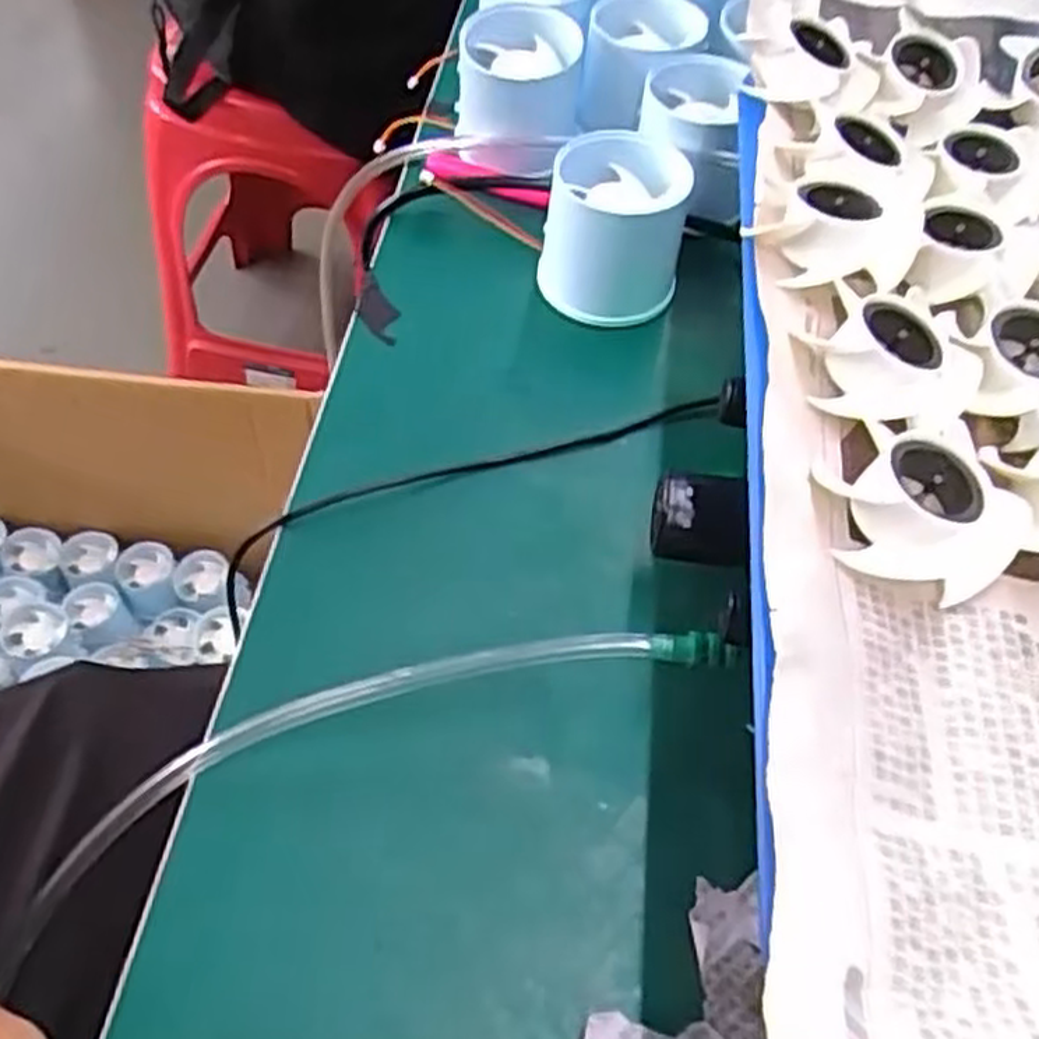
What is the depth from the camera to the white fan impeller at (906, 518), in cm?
21.6
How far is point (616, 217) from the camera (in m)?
0.361
